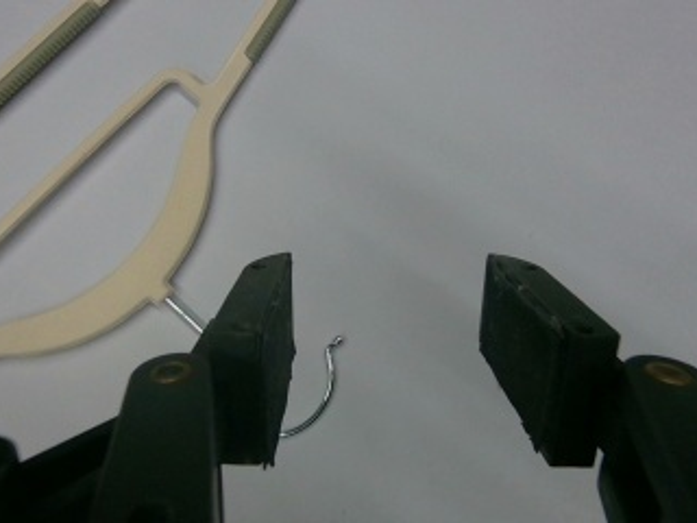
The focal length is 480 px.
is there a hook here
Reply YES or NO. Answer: YES
